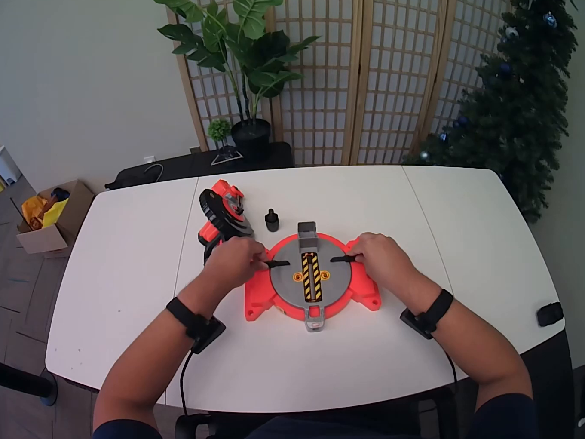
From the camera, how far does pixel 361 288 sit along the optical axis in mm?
464

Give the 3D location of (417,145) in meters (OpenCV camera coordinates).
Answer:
(0.700, -0.422, 1.321)

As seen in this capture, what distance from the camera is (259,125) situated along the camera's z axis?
1.117 m

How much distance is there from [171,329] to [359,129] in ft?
4.122

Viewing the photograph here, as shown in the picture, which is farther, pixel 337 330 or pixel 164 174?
pixel 164 174

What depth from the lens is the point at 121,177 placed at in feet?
3.969

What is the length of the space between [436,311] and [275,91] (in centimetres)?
104.9

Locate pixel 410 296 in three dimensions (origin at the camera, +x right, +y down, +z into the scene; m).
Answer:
(0.175, 0.112, 0.351)

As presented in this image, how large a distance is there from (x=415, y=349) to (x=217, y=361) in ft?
1.244

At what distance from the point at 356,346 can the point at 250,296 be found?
0.218m

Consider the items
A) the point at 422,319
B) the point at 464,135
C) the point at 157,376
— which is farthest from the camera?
the point at 464,135

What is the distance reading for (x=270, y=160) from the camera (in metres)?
1.252

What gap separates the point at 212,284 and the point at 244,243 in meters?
0.091

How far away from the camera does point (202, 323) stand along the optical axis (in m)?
0.347

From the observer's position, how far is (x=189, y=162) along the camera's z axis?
1.308 meters

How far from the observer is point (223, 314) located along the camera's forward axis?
0.482m

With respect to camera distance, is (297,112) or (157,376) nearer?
(157,376)

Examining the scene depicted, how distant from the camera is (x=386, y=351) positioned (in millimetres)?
425

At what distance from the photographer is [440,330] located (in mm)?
322

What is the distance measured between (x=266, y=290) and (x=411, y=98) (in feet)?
4.038

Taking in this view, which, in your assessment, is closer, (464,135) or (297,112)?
(464,135)

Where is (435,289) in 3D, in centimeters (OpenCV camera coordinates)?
(21.9, 10.4, 34.9)

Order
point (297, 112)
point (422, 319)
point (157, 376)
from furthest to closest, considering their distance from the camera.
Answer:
point (297, 112)
point (422, 319)
point (157, 376)
